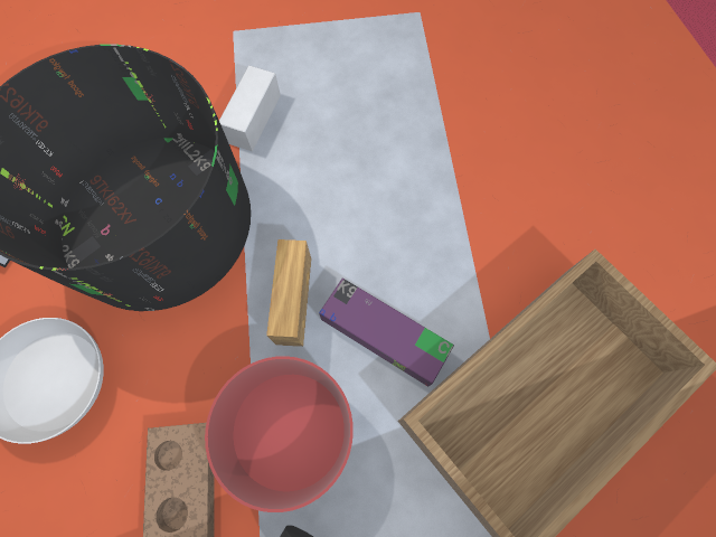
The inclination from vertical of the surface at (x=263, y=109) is 1°.
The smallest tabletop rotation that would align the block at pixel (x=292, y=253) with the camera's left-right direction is 87°.
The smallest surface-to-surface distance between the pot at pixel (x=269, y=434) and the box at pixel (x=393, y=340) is 1.8 inches.
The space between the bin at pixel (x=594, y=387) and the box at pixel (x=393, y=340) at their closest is 0.2 inches.
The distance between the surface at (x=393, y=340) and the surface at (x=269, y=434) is 5.8 inches.
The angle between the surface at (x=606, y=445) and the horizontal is 90°.
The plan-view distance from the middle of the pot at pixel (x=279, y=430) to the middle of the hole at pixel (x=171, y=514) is 4.7 inches.
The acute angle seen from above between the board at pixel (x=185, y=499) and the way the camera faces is 4°.
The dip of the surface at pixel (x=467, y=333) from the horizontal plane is 0°.
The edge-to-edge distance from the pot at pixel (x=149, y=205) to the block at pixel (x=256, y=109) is 0.6 inches.
